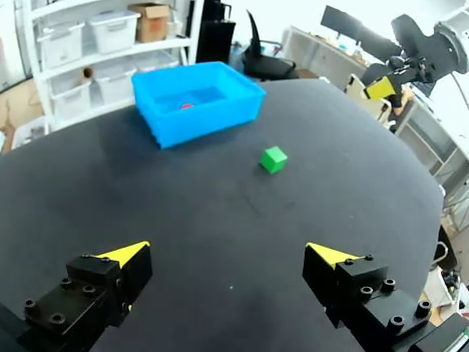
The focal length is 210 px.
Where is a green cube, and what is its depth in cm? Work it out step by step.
Location: (274, 160)
Endpoints: (264, 169), (282, 150)
Apparent span = √((282 − 264)² + (169 − 150)²) = 26 px
Real span ≈ 4.5 cm
Distance from the camera = focal length × real span / apparent span = 210 × 4.5 / 26 = 36.3 cm
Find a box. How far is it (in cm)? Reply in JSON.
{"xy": [199, 126], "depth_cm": 36.8}
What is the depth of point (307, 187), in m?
0.35
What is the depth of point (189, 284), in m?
0.22
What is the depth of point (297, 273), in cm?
24.8
